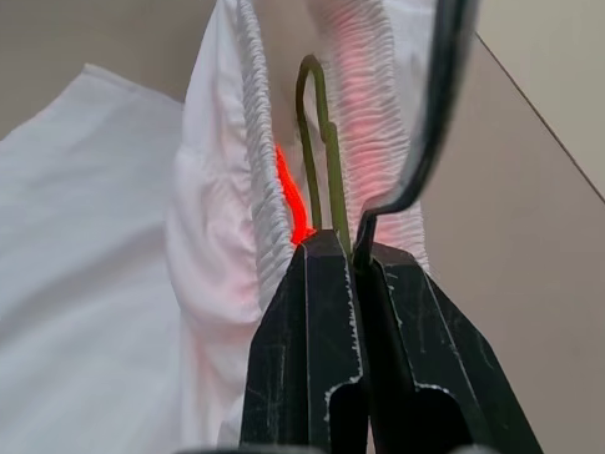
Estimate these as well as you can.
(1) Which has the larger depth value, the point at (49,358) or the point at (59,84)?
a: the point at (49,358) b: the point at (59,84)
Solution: b: the point at (59,84)
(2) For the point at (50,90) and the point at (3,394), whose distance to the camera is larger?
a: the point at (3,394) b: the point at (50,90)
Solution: b: the point at (50,90)
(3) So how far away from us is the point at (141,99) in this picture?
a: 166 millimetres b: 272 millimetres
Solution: b: 272 millimetres
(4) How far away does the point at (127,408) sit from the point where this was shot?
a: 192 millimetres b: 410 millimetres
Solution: a: 192 millimetres
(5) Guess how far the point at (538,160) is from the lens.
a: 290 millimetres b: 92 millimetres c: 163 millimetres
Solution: a: 290 millimetres
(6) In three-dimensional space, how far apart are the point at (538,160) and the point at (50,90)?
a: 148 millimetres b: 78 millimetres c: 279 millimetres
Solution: c: 279 millimetres
